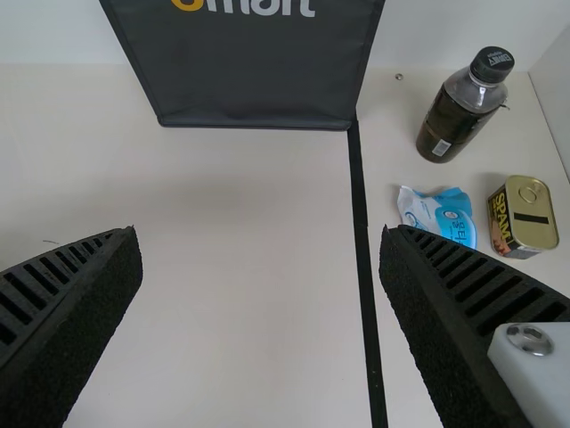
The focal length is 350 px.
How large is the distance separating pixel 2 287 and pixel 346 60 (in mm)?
426

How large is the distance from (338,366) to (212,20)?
1.350 ft

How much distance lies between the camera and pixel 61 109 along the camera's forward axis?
0.55m

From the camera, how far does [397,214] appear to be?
47.9 cm

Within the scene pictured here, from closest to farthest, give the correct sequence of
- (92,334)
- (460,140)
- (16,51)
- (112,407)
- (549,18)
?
(92,334)
(112,407)
(460,140)
(549,18)
(16,51)

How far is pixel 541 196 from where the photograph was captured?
442mm

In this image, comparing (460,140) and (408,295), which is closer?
(408,295)

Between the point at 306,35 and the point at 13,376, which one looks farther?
the point at 306,35

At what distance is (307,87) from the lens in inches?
18.31

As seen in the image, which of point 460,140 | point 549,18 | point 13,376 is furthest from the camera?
point 549,18

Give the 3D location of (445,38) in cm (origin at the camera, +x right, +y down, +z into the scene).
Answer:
(24.9, -27.2, 54.0)

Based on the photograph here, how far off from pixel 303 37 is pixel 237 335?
1.157 ft

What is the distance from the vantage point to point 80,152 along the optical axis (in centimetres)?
51.3

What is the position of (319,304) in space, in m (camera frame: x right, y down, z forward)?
(0.041, 0.110, 0.426)

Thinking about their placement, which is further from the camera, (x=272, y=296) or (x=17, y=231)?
(x=17, y=231)

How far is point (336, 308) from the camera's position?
424mm

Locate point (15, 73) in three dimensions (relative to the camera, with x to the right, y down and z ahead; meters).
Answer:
(-0.449, -0.233, 0.576)

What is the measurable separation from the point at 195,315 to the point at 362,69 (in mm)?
366

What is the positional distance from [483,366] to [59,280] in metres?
0.09

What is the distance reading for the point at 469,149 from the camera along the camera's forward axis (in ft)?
1.73

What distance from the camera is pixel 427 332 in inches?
3.17

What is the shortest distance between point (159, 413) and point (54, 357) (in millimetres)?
370

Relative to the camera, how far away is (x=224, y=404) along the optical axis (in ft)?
1.25
